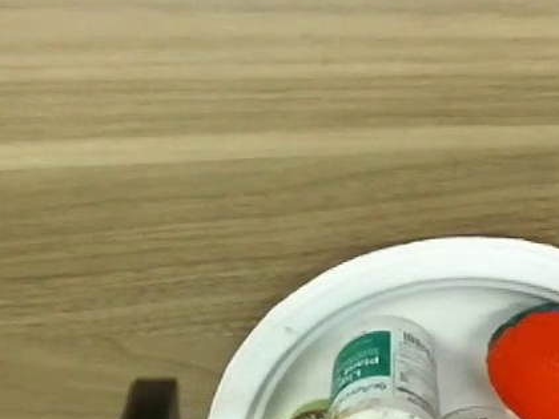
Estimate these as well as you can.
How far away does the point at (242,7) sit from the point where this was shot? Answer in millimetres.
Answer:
That's 369 millimeters.
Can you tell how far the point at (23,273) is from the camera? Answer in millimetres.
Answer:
Depth: 415 millimeters.
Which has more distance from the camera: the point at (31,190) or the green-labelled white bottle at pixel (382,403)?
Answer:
The point at (31,190), it's more distant.
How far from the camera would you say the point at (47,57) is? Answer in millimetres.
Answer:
385 millimeters.
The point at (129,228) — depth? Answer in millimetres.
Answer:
Approximately 402 millimeters.
